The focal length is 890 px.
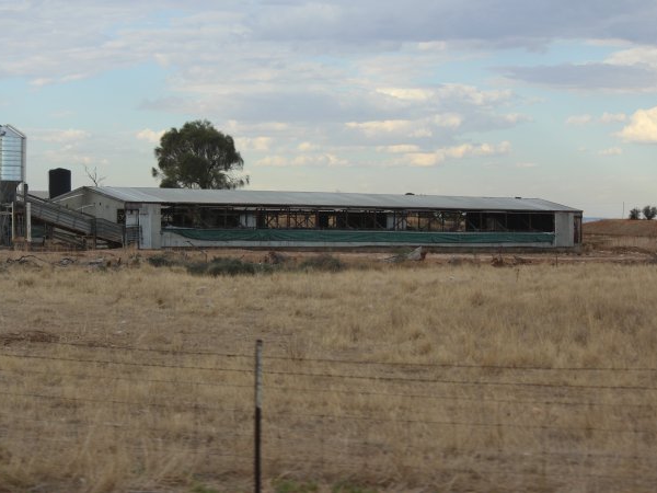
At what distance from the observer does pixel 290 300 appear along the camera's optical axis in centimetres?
2330

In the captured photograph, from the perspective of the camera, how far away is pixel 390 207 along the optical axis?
57.9m

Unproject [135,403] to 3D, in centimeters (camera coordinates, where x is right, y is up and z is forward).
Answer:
(-226, -184, 1050)

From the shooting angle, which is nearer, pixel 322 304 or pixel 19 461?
pixel 19 461

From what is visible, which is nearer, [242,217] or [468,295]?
[468,295]

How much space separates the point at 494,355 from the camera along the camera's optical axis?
13.9m

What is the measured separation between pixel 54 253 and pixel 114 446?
37167mm

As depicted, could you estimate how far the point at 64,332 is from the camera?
692 inches

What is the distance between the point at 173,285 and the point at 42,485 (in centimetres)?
1983

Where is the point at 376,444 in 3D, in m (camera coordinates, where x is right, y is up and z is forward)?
(0.45, -1.87, 8.42)

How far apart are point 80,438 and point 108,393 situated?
2384 mm

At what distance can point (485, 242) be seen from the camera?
60.5 metres

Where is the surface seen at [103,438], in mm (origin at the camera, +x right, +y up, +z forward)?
(-2151, -1837, 8573)

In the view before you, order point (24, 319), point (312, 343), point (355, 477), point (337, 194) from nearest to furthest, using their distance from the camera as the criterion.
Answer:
point (355, 477) < point (312, 343) < point (24, 319) < point (337, 194)

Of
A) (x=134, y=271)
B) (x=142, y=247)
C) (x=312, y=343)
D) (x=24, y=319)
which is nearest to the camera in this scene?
(x=312, y=343)

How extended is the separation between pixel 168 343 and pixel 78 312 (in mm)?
5495

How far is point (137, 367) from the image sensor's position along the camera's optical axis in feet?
43.5

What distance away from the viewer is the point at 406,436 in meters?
8.65

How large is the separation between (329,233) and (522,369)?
4263 cm

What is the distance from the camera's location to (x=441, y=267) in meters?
36.4

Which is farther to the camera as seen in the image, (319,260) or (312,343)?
(319,260)

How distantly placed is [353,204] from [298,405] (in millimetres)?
47572

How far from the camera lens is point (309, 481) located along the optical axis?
7.23 metres
